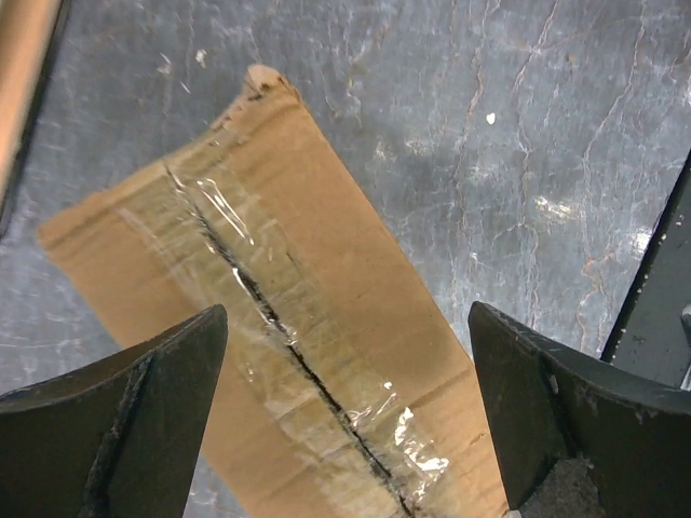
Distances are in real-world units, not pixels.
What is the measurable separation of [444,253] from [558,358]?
8.45 inches

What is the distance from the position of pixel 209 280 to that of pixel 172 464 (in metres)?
0.073

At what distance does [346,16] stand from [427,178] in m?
0.123

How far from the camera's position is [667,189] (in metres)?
0.314

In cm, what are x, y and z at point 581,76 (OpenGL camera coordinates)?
(16.5, 13.2, -30.0)

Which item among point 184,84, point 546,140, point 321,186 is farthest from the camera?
point 546,140

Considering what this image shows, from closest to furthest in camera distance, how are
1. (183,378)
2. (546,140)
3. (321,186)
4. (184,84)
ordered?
(183,378)
(321,186)
(184,84)
(546,140)

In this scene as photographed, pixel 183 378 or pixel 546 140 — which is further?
pixel 546 140

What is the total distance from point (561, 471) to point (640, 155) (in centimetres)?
30.7

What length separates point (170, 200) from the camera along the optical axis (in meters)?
0.157

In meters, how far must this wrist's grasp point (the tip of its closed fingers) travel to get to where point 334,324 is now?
0.020

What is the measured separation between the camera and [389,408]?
172 millimetres

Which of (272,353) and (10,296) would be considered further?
(10,296)

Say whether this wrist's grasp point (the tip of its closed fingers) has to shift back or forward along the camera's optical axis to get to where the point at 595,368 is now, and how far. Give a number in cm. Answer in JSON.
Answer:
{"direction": "back", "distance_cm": 5.9}

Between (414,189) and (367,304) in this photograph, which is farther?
(414,189)

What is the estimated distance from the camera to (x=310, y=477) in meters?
0.175

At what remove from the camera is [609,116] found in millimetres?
305

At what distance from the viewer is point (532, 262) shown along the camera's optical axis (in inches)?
12.32

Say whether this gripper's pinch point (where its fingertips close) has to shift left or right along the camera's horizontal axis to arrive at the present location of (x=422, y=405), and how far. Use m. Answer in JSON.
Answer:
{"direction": "right", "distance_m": 0.031}

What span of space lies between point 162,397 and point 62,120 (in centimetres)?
26.5

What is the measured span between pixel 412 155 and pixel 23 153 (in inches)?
10.31

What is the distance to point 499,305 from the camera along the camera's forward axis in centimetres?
31.5

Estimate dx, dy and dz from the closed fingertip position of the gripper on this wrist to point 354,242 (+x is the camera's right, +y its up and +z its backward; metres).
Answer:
(0.003, 0.026, -0.016)

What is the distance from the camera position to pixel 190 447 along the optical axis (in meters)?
0.118

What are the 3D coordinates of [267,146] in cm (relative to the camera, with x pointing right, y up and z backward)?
(-3.1, 4.3, -15.7)

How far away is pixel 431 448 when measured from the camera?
0.174m

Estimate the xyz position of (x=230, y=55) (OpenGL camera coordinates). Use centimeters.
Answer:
(-8.1, 13.8, -28.3)
